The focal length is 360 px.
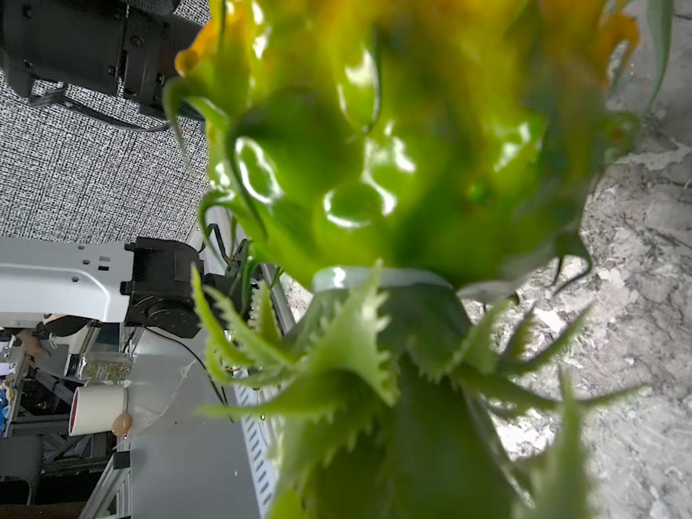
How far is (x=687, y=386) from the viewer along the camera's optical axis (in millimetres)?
165

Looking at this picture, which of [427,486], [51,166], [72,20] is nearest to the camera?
[427,486]

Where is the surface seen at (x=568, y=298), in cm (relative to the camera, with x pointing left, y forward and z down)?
(-13.9, 21.4, 2.2)

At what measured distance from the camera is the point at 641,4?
8.41 inches

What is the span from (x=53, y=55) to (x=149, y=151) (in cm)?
49.2

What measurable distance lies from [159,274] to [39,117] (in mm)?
366

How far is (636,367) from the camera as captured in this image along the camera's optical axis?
0.182 m

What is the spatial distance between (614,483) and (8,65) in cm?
37.4

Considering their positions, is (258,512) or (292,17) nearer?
(292,17)

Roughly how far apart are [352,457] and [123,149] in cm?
71.0

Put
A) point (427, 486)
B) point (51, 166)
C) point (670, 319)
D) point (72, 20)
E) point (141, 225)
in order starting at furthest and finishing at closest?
point (141, 225), point (51, 166), point (72, 20), point (670, 319), point (427, 486)

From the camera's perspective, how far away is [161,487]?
608mm

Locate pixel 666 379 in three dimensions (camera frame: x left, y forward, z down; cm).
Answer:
(-16.5, 17.2, 5.8)

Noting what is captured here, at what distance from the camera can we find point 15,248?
1.153ft

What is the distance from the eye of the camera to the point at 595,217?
0.210 meters

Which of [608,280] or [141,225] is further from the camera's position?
[141,225]

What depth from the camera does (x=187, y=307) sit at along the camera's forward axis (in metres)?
0.426

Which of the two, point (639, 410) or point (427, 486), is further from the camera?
point (639, 410)

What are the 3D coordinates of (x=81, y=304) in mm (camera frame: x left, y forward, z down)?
(250, 378, 39)

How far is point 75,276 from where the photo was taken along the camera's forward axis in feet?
1.188

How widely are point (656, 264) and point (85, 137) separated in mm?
738

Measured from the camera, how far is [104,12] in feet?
0.661

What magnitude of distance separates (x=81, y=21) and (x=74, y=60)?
0.019 meters
